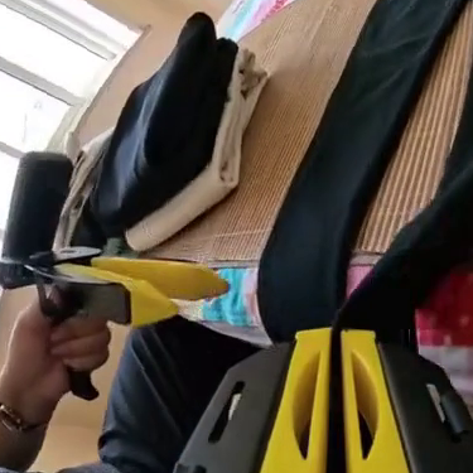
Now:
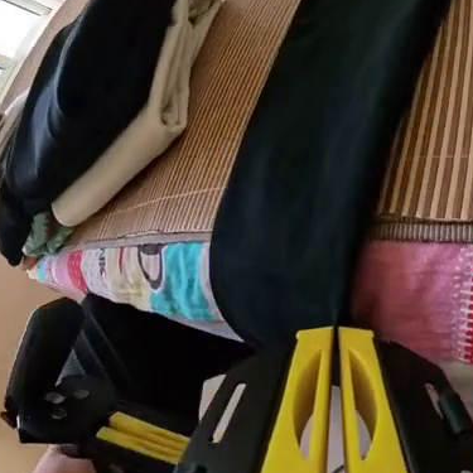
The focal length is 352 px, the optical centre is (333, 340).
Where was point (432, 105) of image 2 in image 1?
[395, 179]
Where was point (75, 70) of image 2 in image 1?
[157, 128]
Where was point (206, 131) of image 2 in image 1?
[254, 187]
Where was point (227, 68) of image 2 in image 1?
[270, 139]
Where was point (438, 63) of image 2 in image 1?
[404, 148]
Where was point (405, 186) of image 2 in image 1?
[372, 232]
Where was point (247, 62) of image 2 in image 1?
[285, 136]
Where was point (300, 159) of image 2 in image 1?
[313, 214]
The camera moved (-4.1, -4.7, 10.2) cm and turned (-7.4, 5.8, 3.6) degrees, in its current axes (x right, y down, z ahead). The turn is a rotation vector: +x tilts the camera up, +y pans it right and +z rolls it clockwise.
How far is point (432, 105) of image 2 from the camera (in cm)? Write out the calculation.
Match in image 1: (395, 179)
Lens distortion: too large to triangulate
Depth ~ 17.3 cm
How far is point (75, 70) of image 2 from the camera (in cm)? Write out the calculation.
Match in image 1: (157, 128)
Lens distortion: too large to triangulate
Depth ~ 22.3 cm
